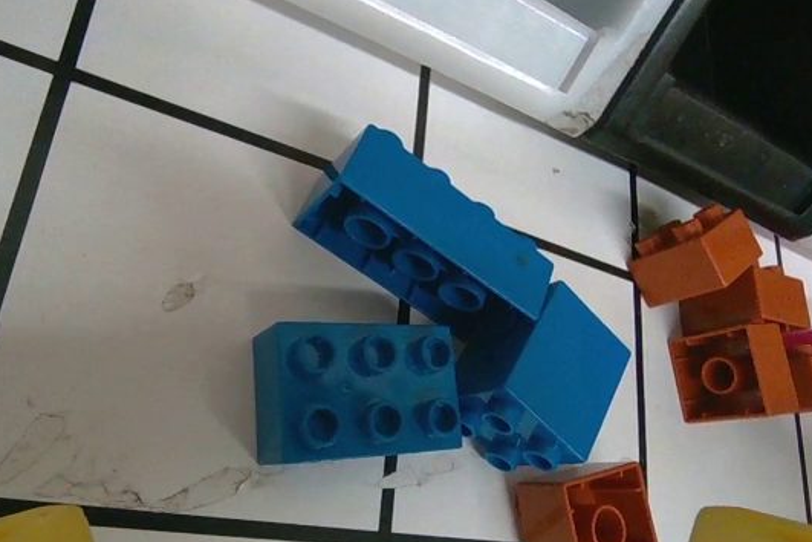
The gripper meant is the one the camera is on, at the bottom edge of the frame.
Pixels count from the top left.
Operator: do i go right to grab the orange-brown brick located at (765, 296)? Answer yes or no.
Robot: Yes.
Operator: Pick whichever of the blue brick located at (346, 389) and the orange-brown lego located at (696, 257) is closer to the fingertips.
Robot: The blue brick.
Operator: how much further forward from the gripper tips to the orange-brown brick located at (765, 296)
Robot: Roughly 0.126 meters.
